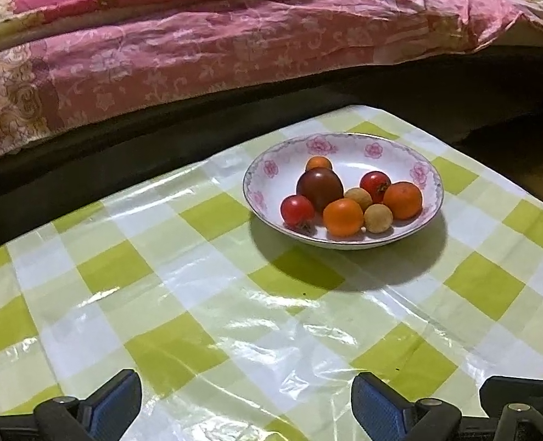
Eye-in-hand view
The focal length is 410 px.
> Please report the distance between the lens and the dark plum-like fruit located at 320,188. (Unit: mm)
348
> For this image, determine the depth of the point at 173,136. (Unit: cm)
43.9
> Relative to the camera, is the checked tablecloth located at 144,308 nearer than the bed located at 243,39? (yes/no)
Yes.
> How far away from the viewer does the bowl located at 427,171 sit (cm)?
36.7
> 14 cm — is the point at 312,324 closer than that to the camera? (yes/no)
No.
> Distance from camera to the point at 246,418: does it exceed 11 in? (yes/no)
No.
